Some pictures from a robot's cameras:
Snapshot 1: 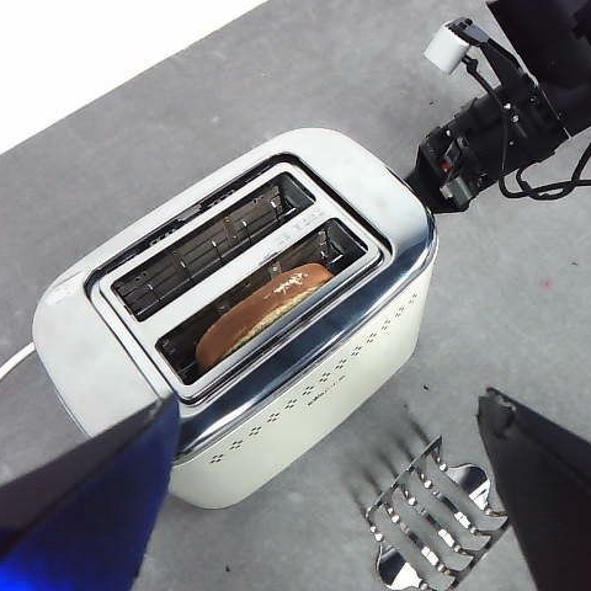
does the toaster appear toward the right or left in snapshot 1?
Left
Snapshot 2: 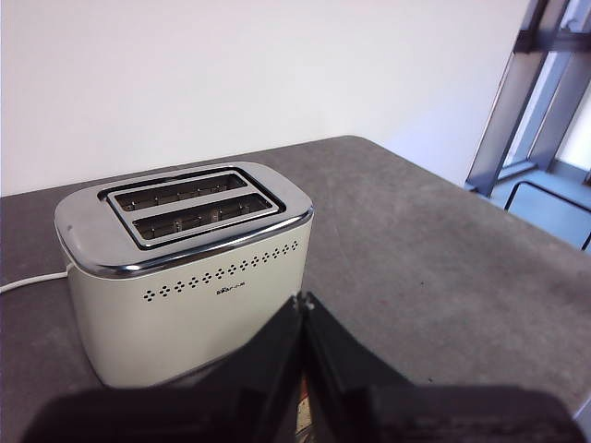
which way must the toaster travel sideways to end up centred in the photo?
Right
